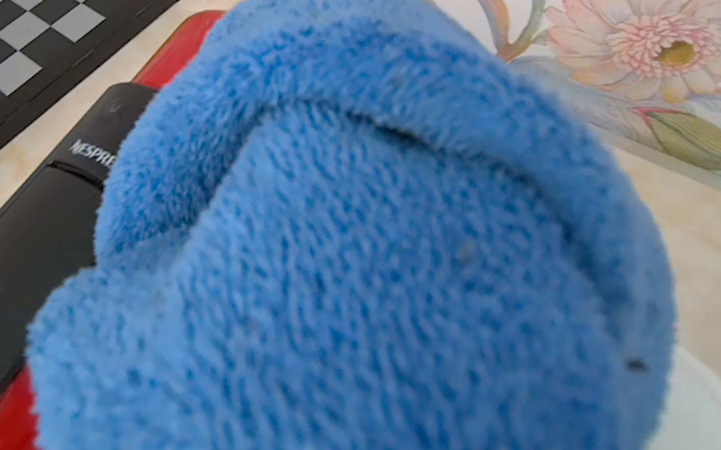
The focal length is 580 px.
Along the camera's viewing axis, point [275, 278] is 2.5 inches out.
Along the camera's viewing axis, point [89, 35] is 18.4 inches out.
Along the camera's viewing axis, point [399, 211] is 2.6 inches out.
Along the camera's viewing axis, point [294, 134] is 2.7 inches out.
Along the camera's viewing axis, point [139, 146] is 3.0 inches out.
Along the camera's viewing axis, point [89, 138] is 8.0 inches out.
